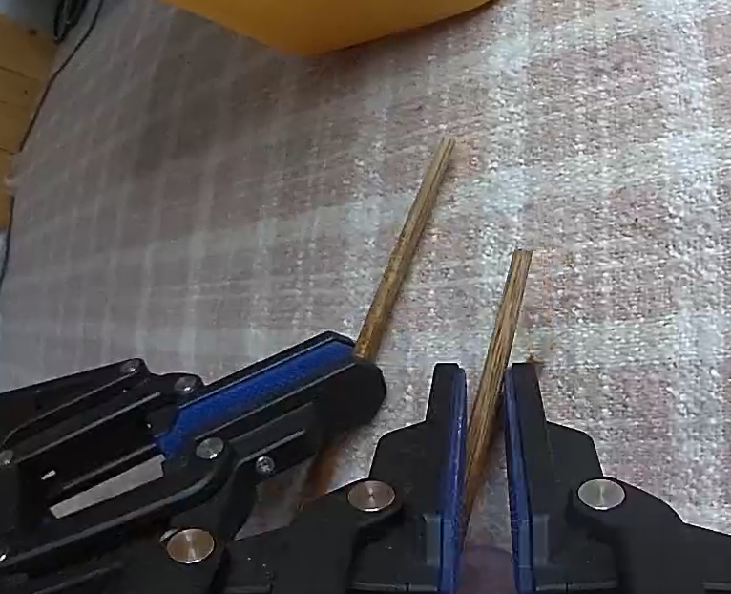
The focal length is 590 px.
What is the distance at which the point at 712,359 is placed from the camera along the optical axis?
10.2 centimetres

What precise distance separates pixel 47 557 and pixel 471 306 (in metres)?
0.12

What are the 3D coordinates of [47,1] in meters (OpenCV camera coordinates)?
(-0.419, -0.342, 0.591)

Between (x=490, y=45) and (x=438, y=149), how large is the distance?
3.4 cm

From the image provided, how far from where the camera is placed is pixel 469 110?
153 millimetres

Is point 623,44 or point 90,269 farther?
point 90,269

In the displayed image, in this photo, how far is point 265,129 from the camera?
0.22m

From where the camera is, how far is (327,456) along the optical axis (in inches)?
6.76

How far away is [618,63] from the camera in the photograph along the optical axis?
12.4cm

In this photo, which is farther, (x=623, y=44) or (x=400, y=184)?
(x=400, y=184)

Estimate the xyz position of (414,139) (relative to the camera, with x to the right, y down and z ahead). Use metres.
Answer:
(0.014, -0.045, 0.166)

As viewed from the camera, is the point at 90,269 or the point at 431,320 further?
the point at 90,269

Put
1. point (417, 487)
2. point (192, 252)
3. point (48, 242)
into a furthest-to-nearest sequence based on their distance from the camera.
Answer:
point (48, 242)
point (192, 252)
point (417, 487)

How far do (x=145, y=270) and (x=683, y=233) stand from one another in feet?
0.79

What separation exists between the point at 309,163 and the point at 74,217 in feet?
0.85

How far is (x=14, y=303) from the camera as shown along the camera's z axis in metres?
0.49

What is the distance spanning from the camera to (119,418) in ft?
0.50

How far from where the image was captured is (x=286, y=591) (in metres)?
0.07

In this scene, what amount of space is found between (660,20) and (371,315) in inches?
4.25

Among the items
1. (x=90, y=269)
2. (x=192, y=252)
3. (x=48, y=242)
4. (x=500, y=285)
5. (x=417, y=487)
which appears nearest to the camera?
(x=417, y=487)

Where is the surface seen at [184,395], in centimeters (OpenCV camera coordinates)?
(-5.1, 2.8, 15.7)

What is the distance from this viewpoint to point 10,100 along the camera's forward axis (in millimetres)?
572

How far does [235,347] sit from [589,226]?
136mm
